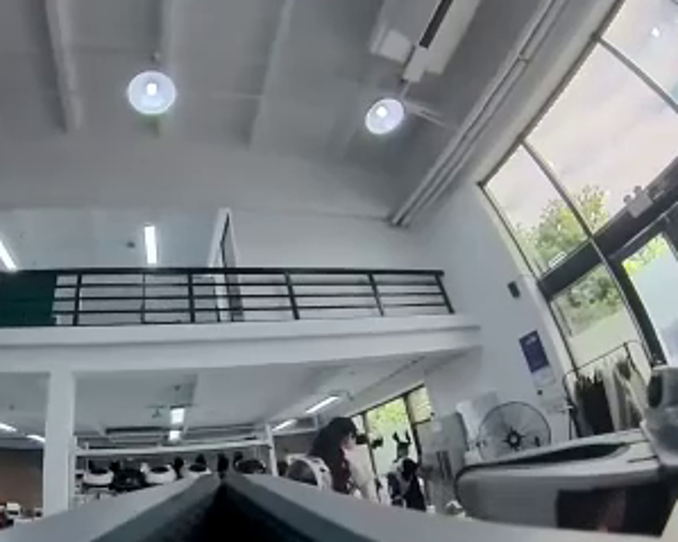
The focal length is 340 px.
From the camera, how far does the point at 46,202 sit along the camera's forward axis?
3.352m

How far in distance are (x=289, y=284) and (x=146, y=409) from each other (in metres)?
2.979

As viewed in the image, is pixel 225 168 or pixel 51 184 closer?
pixel 51 184

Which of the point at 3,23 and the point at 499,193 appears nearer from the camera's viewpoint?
the point at 3,23

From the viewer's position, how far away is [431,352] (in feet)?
14.700

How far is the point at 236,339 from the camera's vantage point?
3313mm

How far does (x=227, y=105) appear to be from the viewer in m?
4.479

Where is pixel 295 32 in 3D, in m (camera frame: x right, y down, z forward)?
(-0.345, -2.980, 3.909)

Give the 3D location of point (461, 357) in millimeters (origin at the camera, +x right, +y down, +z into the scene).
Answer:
(1814, 1209, 5100)

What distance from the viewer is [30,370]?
220.3cm

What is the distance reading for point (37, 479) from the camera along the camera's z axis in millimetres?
4122

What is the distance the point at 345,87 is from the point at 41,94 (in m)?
4.303

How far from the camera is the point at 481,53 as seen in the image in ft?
14.207

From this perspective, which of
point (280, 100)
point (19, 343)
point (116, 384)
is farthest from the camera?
point (280, 100)

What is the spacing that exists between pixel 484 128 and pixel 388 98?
4.697ft

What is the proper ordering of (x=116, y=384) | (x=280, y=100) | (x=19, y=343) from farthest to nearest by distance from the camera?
1. (x=280, y=100)
2. (x=116, y=384)
3. (x=19, y=343)

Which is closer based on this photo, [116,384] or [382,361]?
[116,384]

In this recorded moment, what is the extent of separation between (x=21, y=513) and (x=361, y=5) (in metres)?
10.081

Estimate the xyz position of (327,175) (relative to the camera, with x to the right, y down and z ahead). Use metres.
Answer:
(-0.139, -1.527, 5.571)

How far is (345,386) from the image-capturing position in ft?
17.421

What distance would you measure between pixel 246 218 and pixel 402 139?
9.614ft

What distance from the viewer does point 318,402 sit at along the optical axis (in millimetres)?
5755

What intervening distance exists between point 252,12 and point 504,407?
18.788 ft
